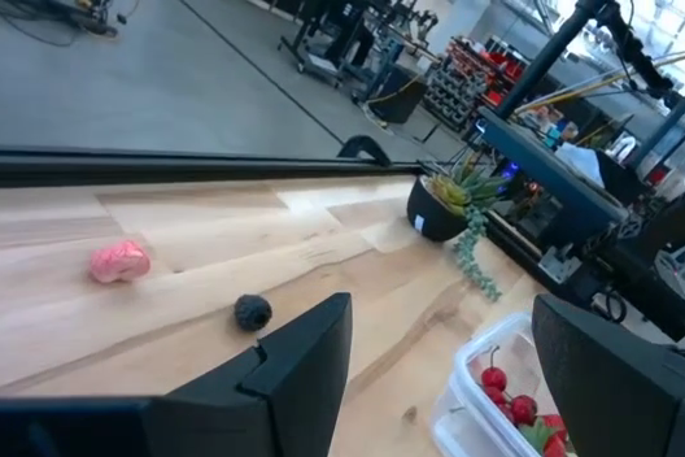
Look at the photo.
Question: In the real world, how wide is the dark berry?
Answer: 24 mm.

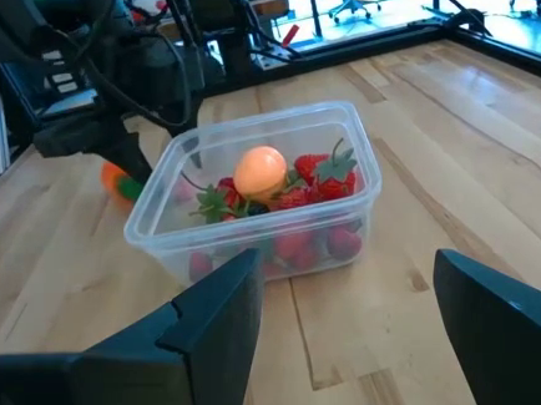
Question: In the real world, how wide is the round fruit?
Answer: 41 mm.

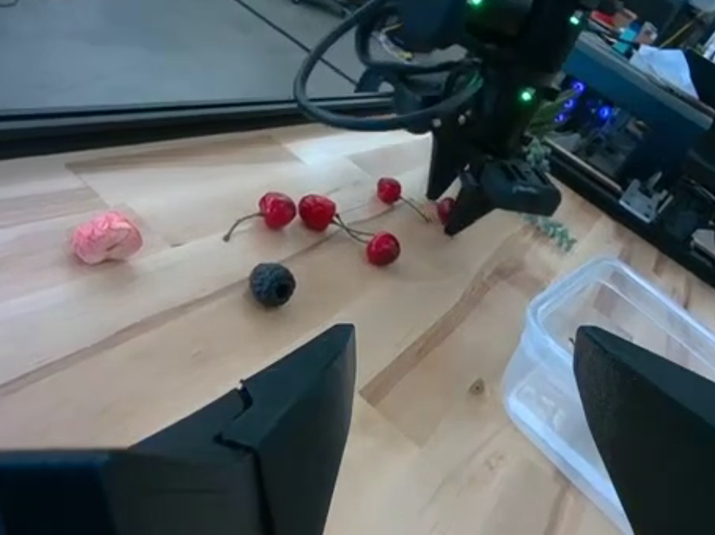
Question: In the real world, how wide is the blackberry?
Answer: 26 mm.

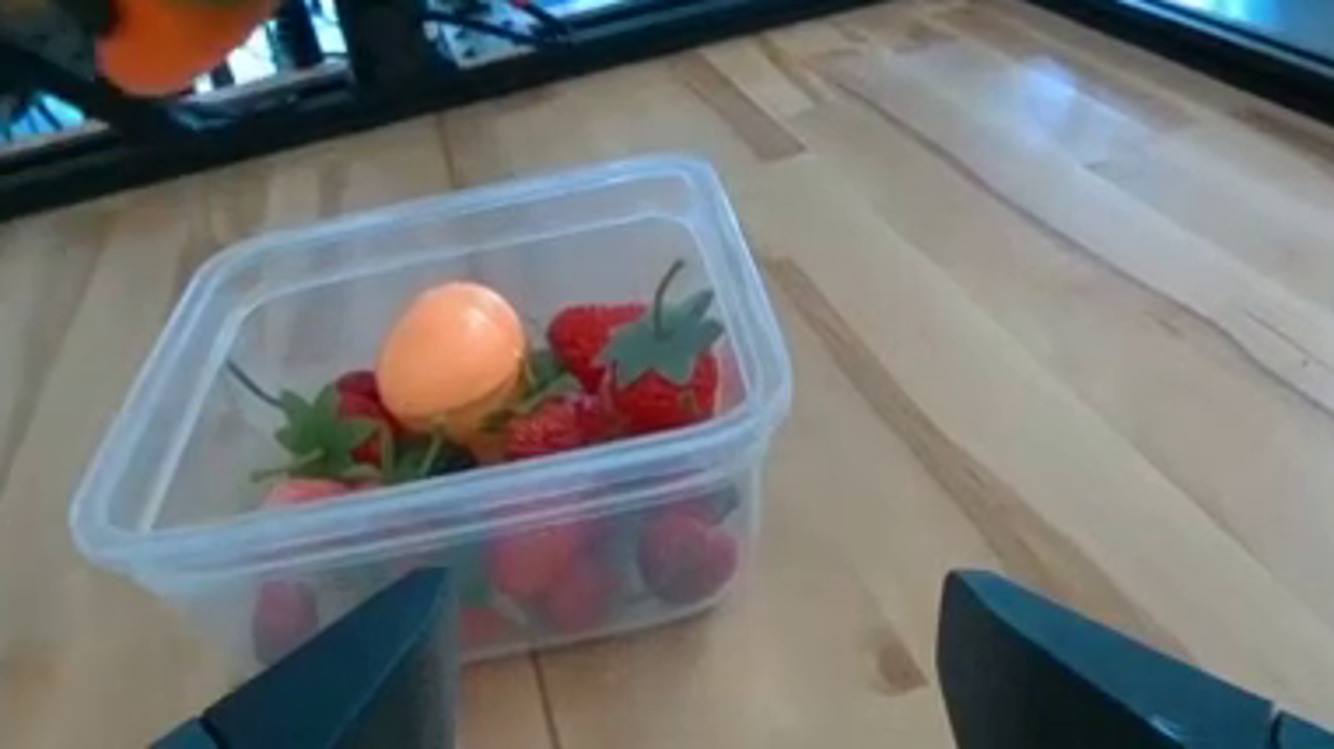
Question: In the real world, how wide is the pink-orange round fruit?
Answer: 41 mm.

